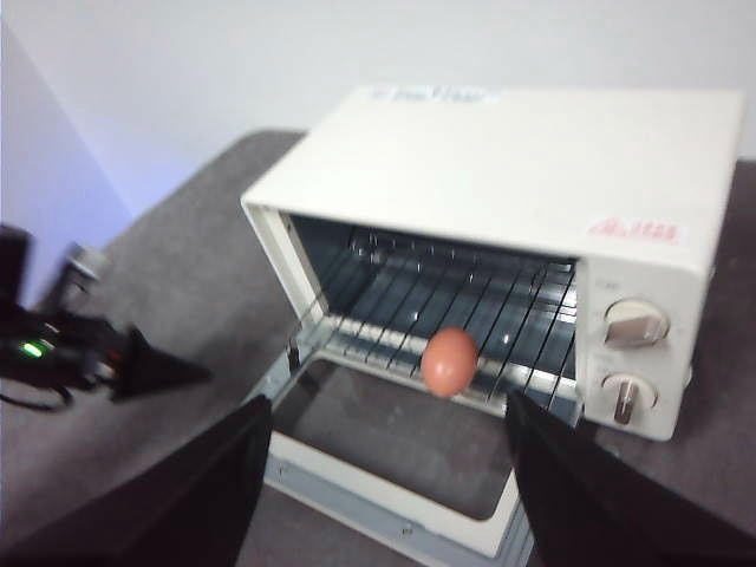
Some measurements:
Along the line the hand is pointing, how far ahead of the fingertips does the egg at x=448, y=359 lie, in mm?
About 270 mm.
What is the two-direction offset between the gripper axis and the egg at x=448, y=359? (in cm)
Right: 4.8 cm, down: 14.0 cm.
